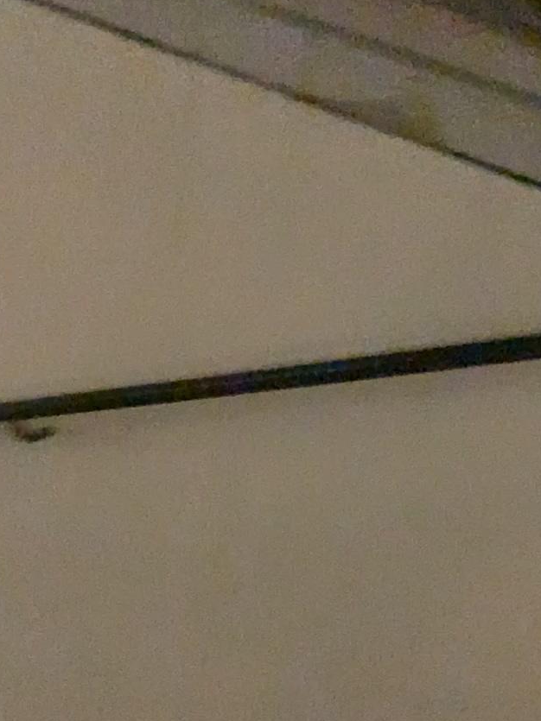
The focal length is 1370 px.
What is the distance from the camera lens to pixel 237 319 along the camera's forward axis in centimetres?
215

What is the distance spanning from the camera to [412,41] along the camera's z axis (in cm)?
178

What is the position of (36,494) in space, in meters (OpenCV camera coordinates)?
(-0.44, 0.25, 2.57)

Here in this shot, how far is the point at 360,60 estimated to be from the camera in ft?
6.14

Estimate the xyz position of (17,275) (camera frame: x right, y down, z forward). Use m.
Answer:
(-0.43, -0.15, 2.37)

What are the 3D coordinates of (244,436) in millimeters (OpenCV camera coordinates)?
(-43, 125, 2244)

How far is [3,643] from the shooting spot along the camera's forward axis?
277cm

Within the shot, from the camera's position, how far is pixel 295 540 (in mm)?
2254

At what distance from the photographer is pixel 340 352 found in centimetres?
207

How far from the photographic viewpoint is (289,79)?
1.95 metres

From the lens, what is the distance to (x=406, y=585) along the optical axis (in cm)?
216

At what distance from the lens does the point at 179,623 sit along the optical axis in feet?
8.11
